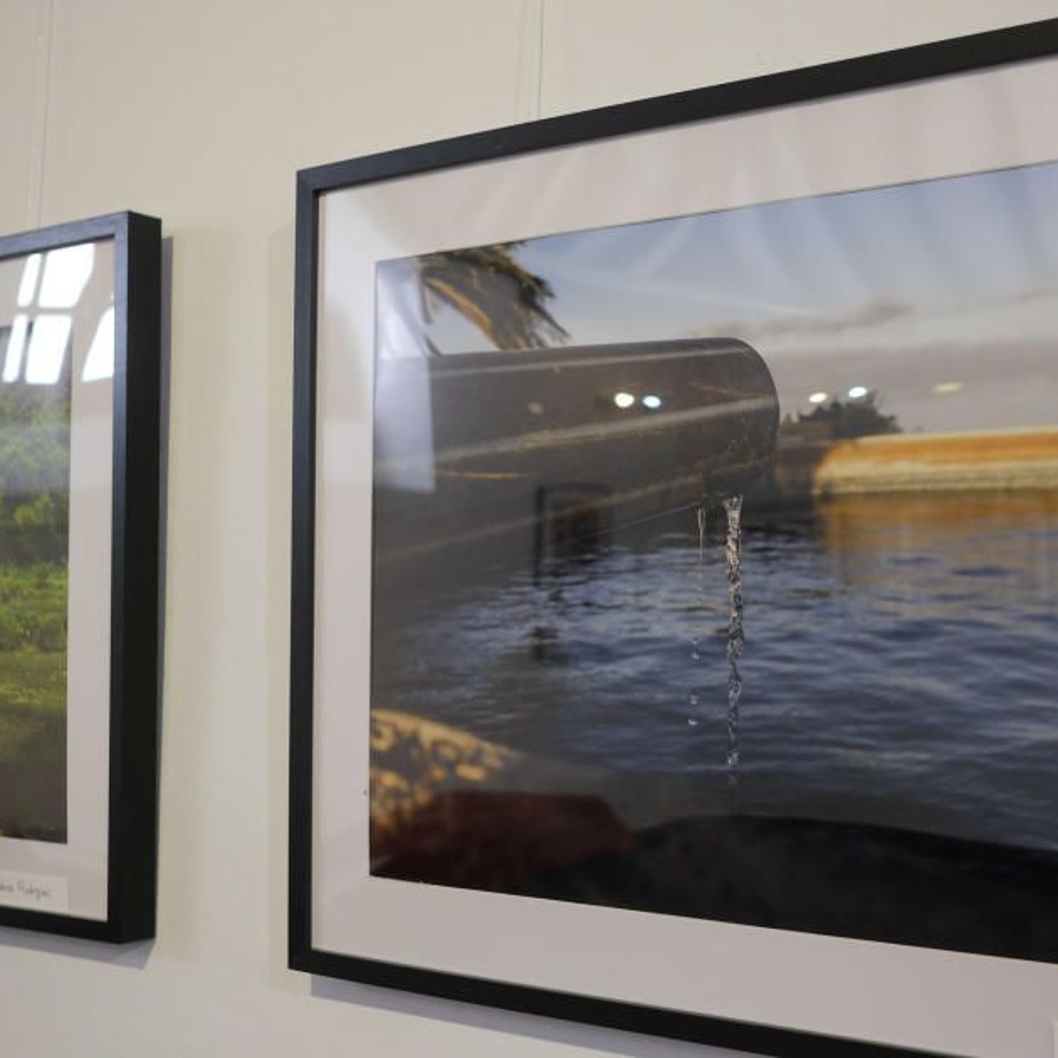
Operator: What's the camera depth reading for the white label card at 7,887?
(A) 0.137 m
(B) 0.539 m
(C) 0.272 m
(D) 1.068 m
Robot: (D)
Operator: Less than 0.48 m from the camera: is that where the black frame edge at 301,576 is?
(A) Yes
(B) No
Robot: (B)
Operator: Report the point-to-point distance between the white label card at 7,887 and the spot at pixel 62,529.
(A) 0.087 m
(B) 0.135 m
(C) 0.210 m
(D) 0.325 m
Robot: (C)
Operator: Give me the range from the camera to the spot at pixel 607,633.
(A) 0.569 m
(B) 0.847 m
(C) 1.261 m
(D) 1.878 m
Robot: (B)
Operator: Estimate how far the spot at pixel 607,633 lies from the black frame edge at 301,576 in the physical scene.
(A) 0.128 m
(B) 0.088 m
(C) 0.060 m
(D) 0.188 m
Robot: (D)
